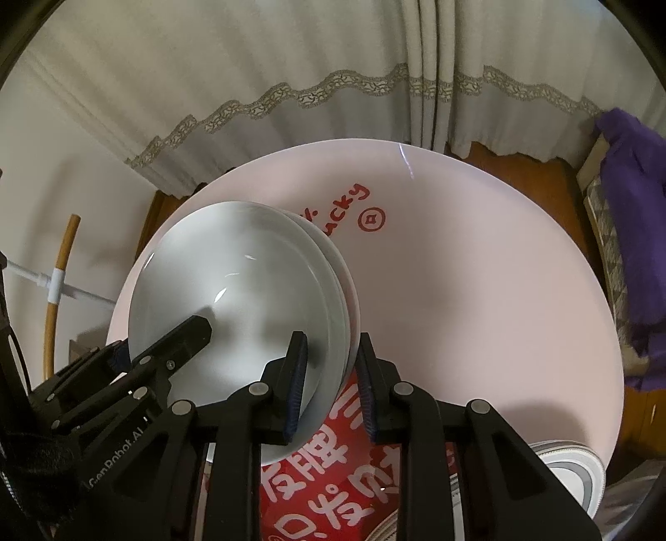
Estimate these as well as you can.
[request] what is distance between the spot at (385,396) and the spot at (314,111)
I need it in millimeters.
[reply] 912
[request] How far is the round table at (479,291) located from the spot at (181,151) in millimeters?
[reply] 1222
[request] the depth at the round table at (479,291) in millimeters?
[reply] 162
[request] Give the 3D distance separating the spot at (460,364) and the spot at (467,413). I need it in millimeters.
[reply] 103
[request] Relative to the camera, is the spot at (460,364) farther off than the spot at (314,111)? (Y/N)
[reply] N
[request] Is it the spot at (467,413) or the spot at (267,174) that's closer to the camera?
[reply] spot at (467,413)
[request] From this vantage point, how far off is the spot at (117,212) in millimeters?
[reply] 1038
